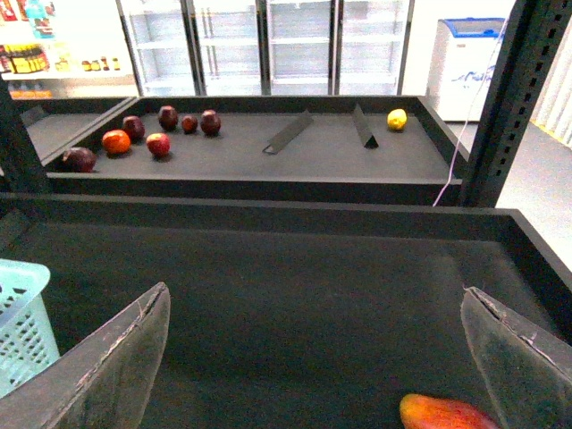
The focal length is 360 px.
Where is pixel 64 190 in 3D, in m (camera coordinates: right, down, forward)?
(-0.578, -0.073, 0.921)

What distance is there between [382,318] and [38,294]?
0.49 meters

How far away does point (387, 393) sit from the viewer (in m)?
0.48

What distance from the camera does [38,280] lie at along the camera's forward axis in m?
0.41

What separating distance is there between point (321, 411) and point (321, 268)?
28.1 centimetres

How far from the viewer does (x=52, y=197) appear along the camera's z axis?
0.84 meters

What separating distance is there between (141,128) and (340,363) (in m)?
1.09

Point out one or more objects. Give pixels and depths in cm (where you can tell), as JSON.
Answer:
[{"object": "shelf", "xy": [268, 164], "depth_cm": 107.4}, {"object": "apple", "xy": [448, 414]}]

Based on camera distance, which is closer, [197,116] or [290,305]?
[290,305]

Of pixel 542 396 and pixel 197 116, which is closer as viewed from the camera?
pixel 542 396

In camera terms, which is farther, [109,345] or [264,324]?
[264,324]

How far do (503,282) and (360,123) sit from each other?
79.8cm

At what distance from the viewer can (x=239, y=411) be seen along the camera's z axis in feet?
1.55

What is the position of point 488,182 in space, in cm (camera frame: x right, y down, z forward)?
(41.5, -7.4, 72.6)

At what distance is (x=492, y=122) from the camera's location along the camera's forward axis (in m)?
0.69

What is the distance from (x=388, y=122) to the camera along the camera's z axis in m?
1.30

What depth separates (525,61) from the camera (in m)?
0.60

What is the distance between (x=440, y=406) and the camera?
1.458ft
